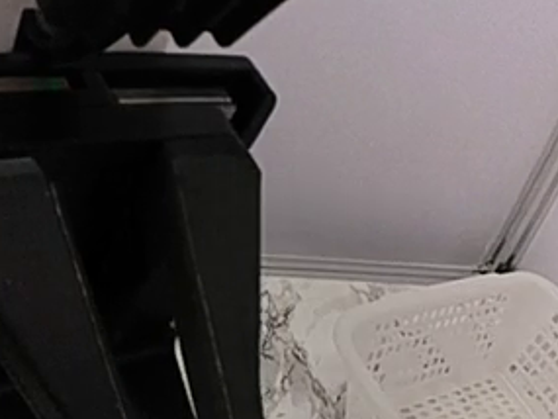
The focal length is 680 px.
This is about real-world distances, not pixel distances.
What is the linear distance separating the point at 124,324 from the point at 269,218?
0.623 meters

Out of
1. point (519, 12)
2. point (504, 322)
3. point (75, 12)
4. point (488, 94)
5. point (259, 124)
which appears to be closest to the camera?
point (75, 12)

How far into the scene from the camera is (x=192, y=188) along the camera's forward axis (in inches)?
4.54

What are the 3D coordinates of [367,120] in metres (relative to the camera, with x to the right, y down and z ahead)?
(0.092, -0.093, 0.699)

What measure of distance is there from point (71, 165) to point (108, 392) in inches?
1.51

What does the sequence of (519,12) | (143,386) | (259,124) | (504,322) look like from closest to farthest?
(143,386) → (259,124) → (504,322) → (519,12)

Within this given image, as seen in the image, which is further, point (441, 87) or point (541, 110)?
point (541, 110)

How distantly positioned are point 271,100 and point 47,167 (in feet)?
0.199

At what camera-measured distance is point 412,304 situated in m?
0.542

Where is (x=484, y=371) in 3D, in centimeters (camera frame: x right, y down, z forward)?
(20.3, 15.6, 63.0)

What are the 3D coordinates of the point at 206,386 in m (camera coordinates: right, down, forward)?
(-0.012, 0.028, 0.106)

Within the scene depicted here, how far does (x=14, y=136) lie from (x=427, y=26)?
0.605m

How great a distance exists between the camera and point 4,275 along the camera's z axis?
3.57 inches

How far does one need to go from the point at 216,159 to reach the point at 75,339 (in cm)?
4.3

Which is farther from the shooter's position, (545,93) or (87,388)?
(545,93)

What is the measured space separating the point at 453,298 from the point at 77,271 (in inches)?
20.06

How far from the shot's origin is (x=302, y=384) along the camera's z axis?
579 millimetres

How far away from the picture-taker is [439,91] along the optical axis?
27.43 inches

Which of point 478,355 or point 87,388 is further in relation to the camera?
point 478,355

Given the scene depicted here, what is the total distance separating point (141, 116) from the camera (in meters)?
0.119

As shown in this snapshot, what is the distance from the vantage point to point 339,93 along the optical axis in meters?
0.674

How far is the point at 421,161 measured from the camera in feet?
2.439

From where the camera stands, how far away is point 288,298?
26.17 inches
